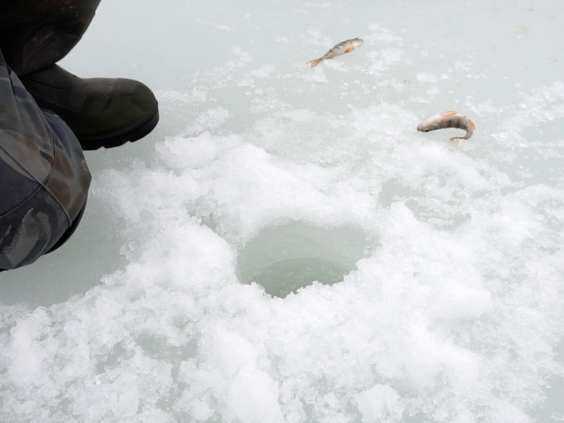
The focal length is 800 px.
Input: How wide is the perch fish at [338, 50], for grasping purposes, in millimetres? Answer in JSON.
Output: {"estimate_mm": 16}
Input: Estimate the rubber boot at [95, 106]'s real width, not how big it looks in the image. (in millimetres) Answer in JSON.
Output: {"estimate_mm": 95}
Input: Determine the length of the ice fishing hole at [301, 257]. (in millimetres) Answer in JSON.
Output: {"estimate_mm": 168}
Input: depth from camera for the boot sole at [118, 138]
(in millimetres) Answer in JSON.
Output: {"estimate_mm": 1045}
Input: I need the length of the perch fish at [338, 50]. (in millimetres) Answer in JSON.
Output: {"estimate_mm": 88}
